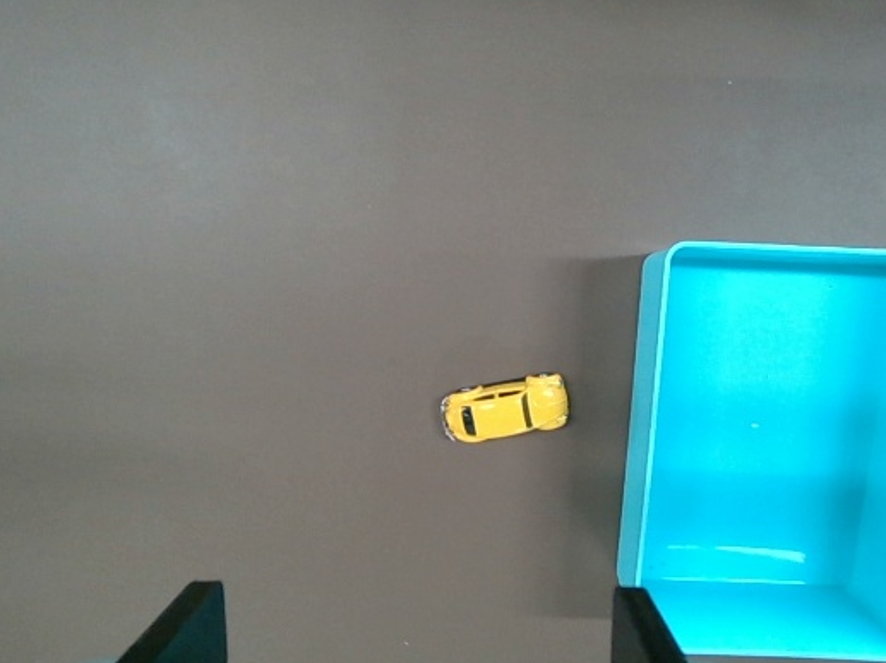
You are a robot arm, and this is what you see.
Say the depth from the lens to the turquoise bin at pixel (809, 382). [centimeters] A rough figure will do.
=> 58 centimeters
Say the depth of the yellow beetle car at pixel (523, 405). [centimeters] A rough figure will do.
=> 56 centimeters
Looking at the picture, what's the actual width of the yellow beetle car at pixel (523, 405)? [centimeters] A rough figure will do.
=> 5 centimeters
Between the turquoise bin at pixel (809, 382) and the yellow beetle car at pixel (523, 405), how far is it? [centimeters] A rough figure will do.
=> 26 centimeters
